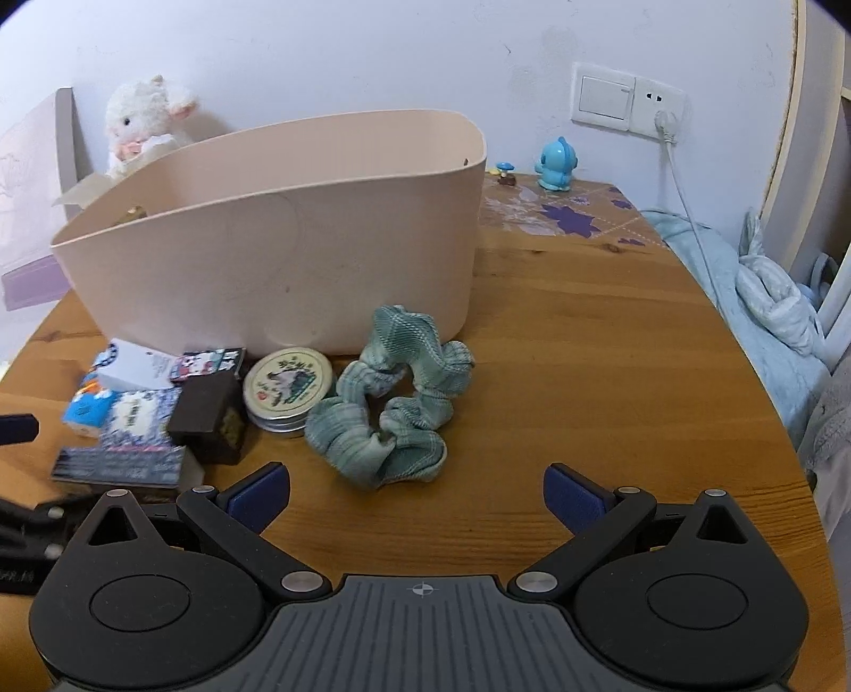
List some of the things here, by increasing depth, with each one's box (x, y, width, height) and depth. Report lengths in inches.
small cardboard box: [51, 446, 152, 52]; 6.4 in
beige plastic bin: [52, 110, 434, 246]; 6.9 in
green cloth: [305, 306, 169, 182]; 6.9 in
small cardboard box: [166, 372, 82, 92]; 7.0 in
small cardboard box: [100, 389, 80, 59]; 7.3 in
small cardboard box: [62, 356, 56, 82]; 7.6 in
round metal tin: [243, 347, 90, 87]; 8.0 in
small cardboard box: [97, 339, 80, 53]; 8.1 in
small cardboard box: [170, 348, 75, 35]; 8.4 in
white plush toy: [105, 75, 93, 104]; 12.8 in
white wall socket: [628, 77, 58, 62]; 14.8 in
white power plug: [654, 110, 25, 34]; 15.2 in
blue toy figurine: [535, 137, 43, 54]; 16.4 in

